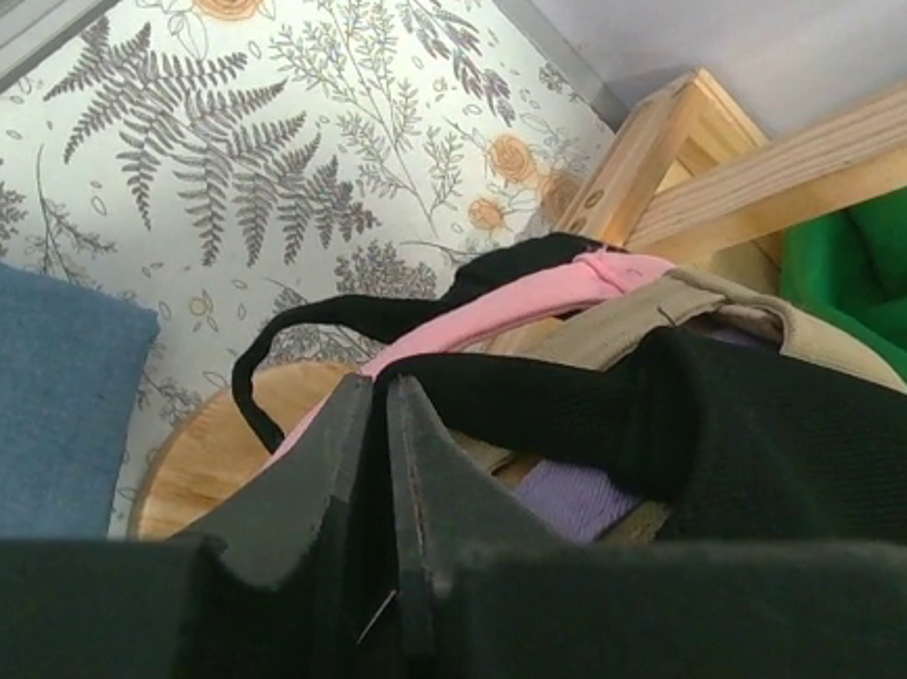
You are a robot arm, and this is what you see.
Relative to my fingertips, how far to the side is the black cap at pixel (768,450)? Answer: right 2.6 inches
